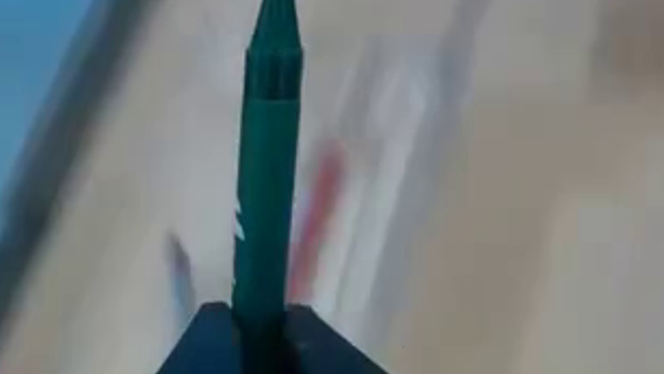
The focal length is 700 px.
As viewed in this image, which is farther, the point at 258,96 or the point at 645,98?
the point at 645,98

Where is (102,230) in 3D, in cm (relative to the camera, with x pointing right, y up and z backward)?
(-12.2, -2.3, -35.7)

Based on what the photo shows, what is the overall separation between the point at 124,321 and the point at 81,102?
13.3 centimetres

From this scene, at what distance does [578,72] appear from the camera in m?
0.364

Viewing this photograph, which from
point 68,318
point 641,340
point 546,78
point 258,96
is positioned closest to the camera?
point 258,96

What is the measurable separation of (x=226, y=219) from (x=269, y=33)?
27.2cm

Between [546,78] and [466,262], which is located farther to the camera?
[546,78]

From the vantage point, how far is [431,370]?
312 mm

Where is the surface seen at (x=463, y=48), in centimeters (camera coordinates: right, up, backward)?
(6.4, 7.0, -37.7)

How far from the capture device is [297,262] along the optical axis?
13.34 inches

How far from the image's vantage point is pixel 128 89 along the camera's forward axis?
392 mm

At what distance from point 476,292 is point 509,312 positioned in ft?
0.051

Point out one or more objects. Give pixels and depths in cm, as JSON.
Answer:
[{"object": "green crayon", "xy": [267, 130], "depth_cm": 8.8}]

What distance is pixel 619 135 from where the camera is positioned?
0.348 metres

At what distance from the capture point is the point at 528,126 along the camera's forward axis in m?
0.355

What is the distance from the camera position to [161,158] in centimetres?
37.1

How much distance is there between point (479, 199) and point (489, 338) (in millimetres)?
65

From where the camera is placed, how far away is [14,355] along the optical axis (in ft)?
1.095
